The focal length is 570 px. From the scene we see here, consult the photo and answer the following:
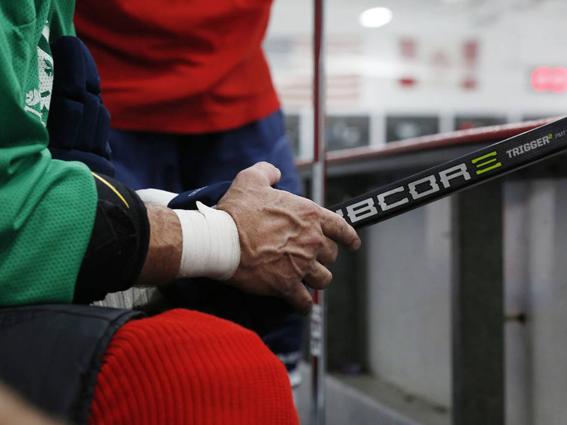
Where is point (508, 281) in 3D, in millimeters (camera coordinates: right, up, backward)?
(438, -134, -1095)

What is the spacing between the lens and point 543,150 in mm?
633

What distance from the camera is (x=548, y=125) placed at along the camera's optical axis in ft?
2.10

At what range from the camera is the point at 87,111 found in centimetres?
68

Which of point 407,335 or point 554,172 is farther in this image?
point 407,335

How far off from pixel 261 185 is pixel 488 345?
2.10 ft

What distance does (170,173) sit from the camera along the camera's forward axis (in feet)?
3.45

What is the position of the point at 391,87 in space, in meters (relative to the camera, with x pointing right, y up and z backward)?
(1.41, 1.64, -7.42)

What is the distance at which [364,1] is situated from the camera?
748 cm

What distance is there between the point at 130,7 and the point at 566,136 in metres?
0.67

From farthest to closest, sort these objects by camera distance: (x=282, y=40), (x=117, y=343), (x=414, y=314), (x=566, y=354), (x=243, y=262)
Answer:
(x=282, y=40)
(x=414, y=314)
(x=566, y=354)
(x=243, y=262)
(x=117, y=343)

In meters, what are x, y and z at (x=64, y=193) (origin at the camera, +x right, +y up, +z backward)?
(-0.18, 0.02, -0.48)

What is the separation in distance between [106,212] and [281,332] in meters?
0.66

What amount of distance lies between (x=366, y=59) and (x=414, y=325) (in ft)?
20.8

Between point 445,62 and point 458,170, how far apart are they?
295 inches

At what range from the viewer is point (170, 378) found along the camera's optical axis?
39 cm

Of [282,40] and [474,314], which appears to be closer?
[474,314]

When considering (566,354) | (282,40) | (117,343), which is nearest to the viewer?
(117,343)

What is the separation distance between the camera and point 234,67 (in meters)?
1.04

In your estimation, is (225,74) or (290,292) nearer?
(290,292)

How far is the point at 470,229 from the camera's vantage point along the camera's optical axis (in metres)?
1.05

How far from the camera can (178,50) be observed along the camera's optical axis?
0.97 metres

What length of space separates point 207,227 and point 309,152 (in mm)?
5929
